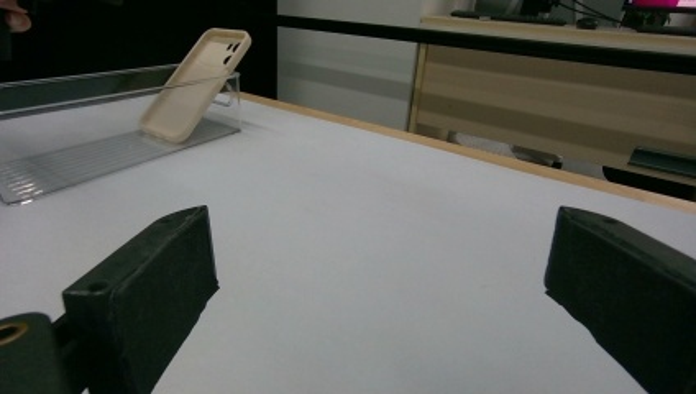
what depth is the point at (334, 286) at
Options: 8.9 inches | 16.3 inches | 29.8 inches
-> 8.9 inches
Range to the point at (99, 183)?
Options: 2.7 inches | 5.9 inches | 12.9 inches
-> 12.9 inches
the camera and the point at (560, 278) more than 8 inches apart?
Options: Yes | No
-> No
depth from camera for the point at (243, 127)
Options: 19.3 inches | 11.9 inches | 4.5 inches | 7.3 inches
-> 19.3 inches
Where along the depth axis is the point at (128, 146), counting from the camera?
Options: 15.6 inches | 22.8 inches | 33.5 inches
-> 15.6 inches
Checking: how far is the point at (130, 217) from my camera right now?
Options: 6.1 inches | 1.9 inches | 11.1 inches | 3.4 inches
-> 11.1 inches
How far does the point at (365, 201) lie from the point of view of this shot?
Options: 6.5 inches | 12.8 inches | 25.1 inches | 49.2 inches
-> 12.8 inches
